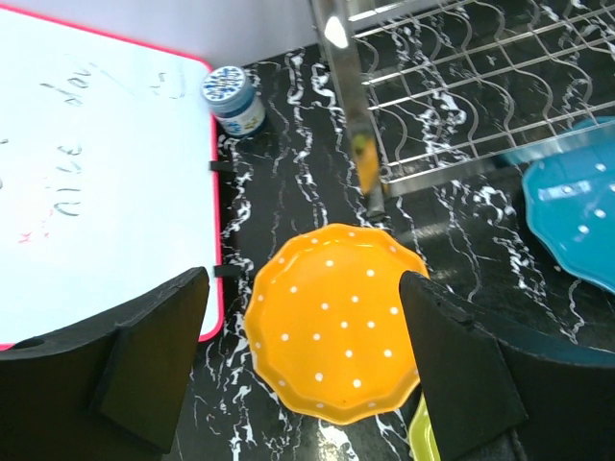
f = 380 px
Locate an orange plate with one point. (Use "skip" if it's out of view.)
column 336, row 327
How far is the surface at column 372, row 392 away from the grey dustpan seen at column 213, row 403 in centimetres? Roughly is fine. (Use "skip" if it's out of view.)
skip
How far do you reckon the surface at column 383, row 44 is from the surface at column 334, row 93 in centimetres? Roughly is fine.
11
